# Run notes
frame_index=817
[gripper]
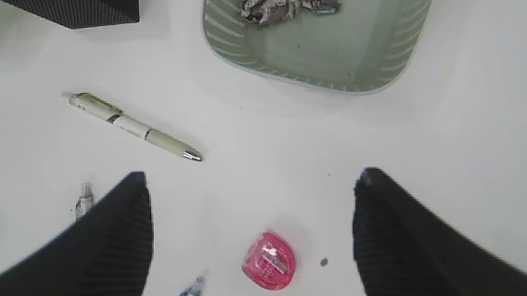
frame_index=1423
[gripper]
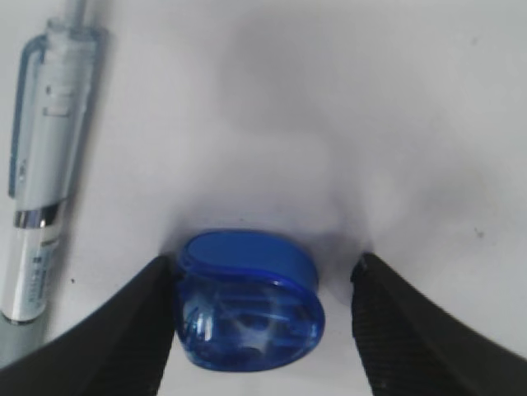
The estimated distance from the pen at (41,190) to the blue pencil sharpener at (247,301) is 5.7 cm.
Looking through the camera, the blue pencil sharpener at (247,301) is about 9.9 cm away.
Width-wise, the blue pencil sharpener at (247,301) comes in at 3.6 cm.
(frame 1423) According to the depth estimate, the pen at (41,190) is 9.8 cm from the camera.
